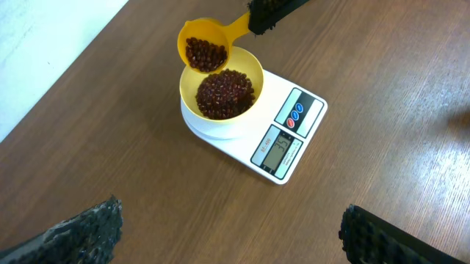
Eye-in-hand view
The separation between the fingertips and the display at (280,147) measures 27 centimeters.
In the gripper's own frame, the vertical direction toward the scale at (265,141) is down.
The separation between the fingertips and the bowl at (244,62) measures 30 centimeters.
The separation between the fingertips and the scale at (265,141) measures 27 centimeters.
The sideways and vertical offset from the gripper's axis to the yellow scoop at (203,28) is 4 centimeters to the left and 6 centimeters up.
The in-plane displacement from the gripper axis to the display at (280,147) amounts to 7 centimeters to the right and 11 centimeters down.
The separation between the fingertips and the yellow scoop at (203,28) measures 24 centimeters.
